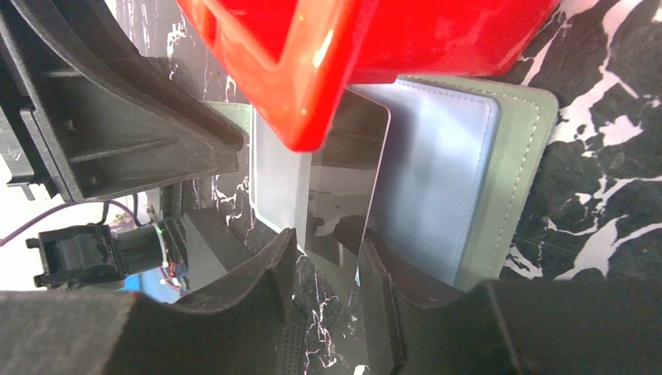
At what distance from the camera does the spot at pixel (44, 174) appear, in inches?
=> 6.4 inches
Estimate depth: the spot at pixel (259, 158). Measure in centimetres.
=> 21.4 centimetres
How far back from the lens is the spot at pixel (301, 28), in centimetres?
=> 5.5 centimetres
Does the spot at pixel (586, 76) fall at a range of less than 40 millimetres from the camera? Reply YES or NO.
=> NO
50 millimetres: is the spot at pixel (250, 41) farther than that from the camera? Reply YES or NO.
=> YES
